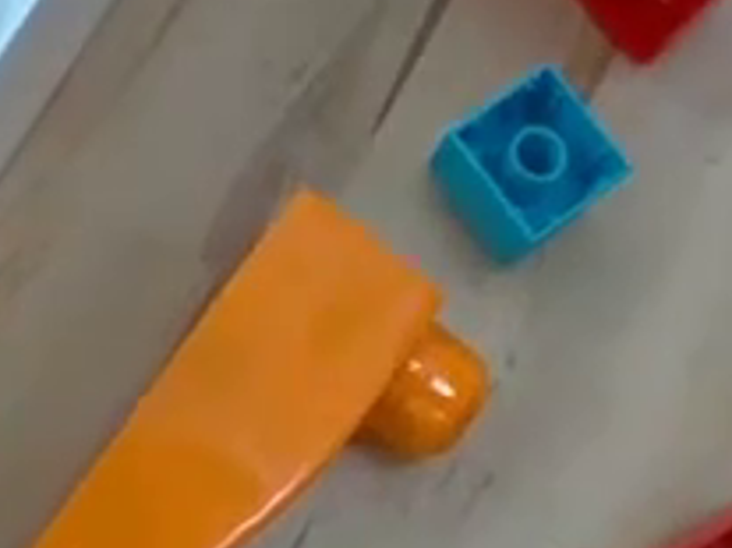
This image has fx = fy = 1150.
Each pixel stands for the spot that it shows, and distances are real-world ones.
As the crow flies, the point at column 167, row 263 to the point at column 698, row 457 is 13.4 cm.
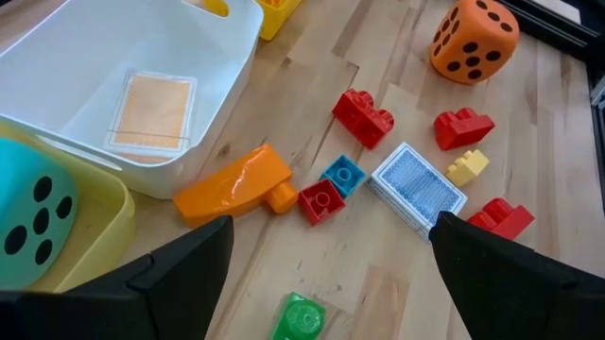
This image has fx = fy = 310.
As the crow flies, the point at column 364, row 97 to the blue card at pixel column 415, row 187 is 11.1 cm.
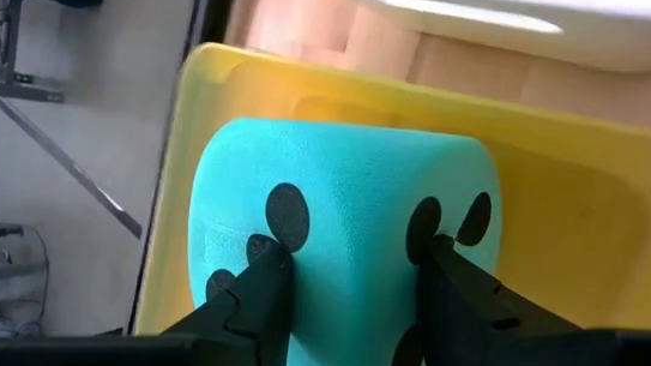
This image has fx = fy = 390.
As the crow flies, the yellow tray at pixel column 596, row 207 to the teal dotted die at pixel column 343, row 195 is 10.7 cm.
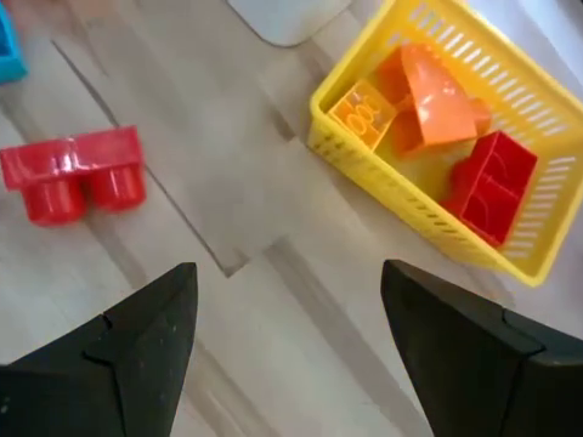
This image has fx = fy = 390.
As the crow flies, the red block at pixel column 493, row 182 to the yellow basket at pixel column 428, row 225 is 4.2 cm.
